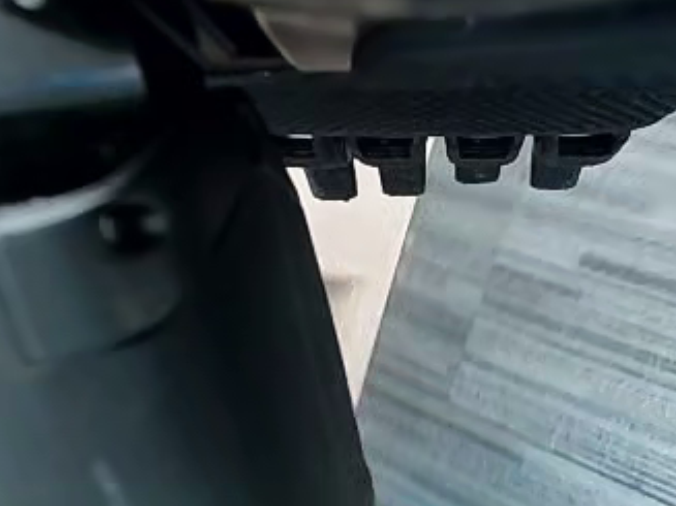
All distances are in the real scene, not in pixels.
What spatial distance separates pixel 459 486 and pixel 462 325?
0.177 metres

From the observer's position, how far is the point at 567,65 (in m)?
0.060

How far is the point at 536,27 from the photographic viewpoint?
0.175 ft

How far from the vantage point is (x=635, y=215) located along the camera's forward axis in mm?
562

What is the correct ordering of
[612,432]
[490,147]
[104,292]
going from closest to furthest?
1. [104,292]
2. [490,147]
3. [612,432]

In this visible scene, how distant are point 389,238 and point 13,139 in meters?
0.664

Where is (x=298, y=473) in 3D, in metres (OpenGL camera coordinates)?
(-0.004, -0.022, -0.063)

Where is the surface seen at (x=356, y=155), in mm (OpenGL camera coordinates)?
(4, 18, -118)

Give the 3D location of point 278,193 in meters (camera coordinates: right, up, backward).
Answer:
(-0.006, 0.006, -0.065)

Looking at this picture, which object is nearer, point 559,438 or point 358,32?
point 358,32

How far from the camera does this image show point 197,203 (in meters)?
0.055

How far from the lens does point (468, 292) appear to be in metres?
0.665

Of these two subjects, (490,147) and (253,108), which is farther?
(490,147)

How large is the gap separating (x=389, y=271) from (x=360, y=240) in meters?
0.052

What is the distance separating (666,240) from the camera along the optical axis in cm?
54.2

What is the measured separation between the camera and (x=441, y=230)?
693 mm

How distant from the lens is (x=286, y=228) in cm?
6.5

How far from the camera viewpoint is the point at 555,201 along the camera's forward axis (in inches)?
24.13

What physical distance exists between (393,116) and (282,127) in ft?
0.044

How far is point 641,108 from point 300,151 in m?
0.052

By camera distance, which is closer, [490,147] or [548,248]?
[490,147]

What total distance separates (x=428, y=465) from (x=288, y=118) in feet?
2.157

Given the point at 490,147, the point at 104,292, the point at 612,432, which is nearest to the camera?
the point at 104,292
